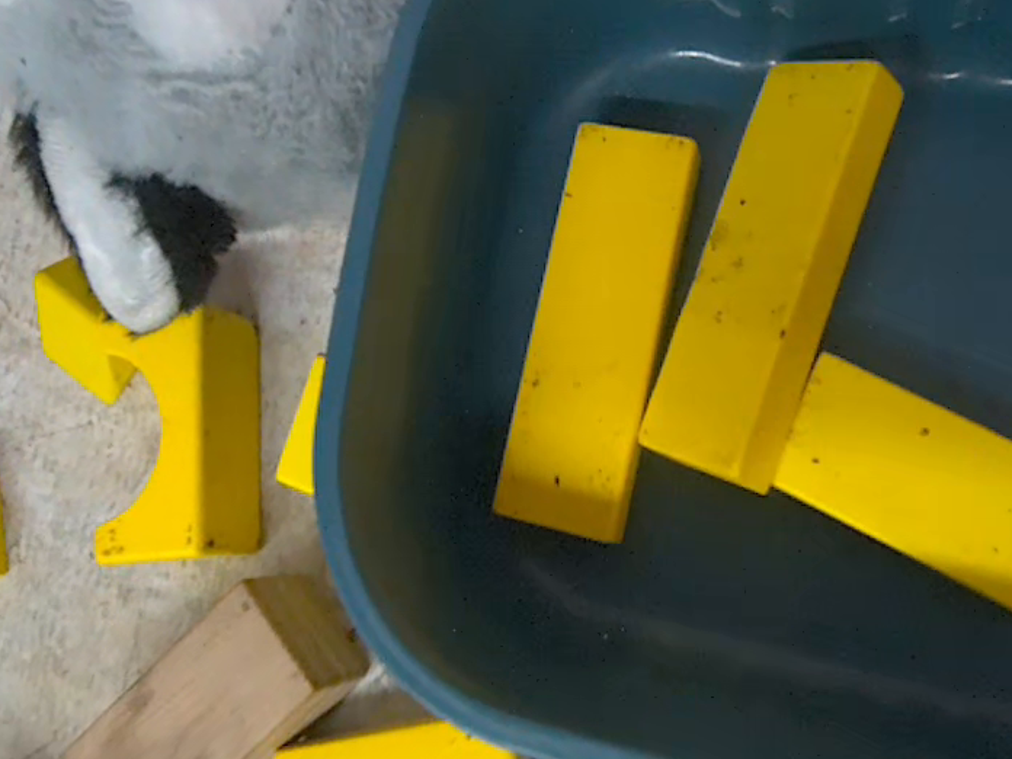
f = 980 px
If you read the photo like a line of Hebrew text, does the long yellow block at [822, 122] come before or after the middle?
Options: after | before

before

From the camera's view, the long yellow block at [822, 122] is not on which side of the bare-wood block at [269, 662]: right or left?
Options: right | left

left

